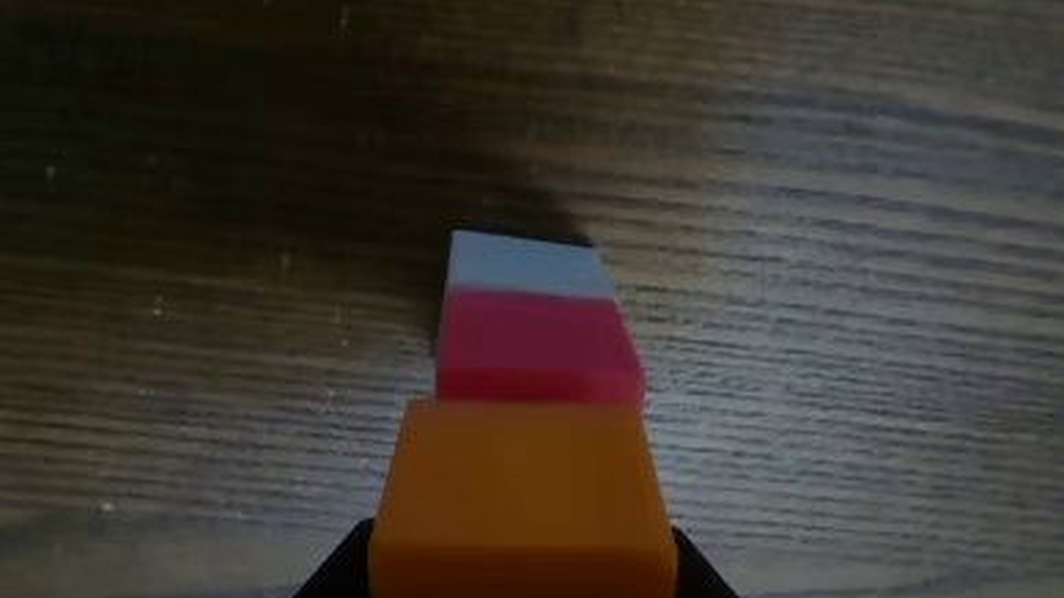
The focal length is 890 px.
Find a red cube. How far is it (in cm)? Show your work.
Location: (541, 341)
Edges: (440, 342), (632, 347)
Apparent size = √((632 - 440)² + (347 - 342)²) = 192 px
Actual size ≈ 2.4 cm
Depth = focal length × actual size / apparent size = 890 × 2.4 / 192 = 11.1 cm
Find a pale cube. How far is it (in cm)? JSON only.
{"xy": [527, 267], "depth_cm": 14.1}
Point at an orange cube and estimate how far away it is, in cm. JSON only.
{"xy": [522, 552], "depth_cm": 7.3}
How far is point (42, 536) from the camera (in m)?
0.168
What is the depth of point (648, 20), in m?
0.147
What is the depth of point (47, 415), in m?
0.161
